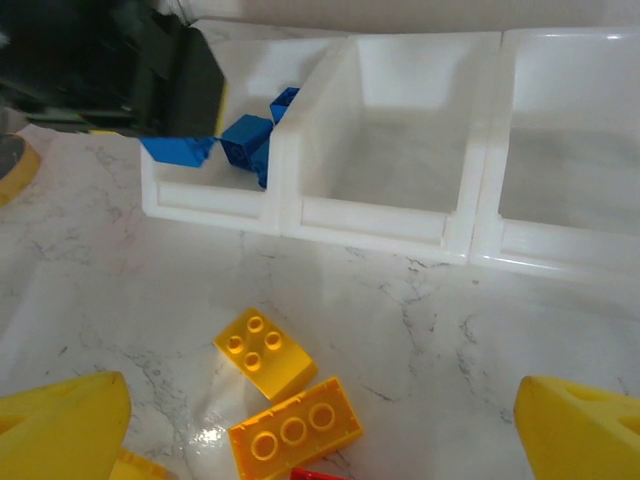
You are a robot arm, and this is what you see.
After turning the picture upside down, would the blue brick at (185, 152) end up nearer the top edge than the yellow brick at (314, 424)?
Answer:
No
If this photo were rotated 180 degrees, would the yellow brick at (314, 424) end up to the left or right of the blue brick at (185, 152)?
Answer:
Left
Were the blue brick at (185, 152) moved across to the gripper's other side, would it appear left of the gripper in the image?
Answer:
No
